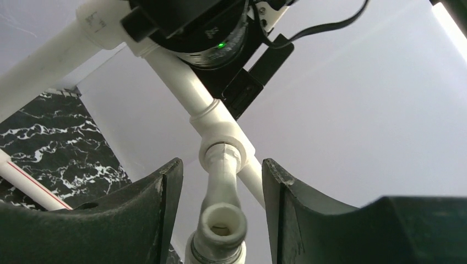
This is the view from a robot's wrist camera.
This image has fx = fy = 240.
### How far is the white fitting at (70, 49) in front of your fingers, counting only the gripper's forward direction?
7.8 cm

### Should the jaws be shifted right to match up with the white fitting at (70, 49)? Yes or no?
no

### Say how far the tool tip is from the pipe at (14, 174).
43.8 cm

